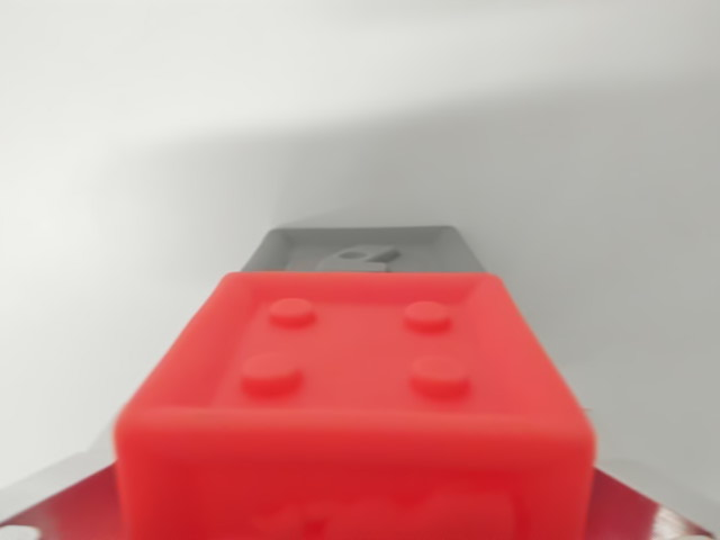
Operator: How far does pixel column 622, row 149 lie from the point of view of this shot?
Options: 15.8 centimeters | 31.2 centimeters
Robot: 15.8 centimeters
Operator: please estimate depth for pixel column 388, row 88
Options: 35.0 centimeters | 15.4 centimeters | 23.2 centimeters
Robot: 15.4 centimeters
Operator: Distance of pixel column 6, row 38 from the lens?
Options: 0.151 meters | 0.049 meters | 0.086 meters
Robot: 0.151 meters
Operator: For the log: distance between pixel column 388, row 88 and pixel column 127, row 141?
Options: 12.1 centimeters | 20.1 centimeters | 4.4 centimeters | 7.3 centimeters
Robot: 7.3 centimeters
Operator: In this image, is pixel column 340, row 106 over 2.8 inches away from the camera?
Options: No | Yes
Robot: Yes
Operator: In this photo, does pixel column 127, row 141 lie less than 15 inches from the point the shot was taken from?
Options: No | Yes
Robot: Yes
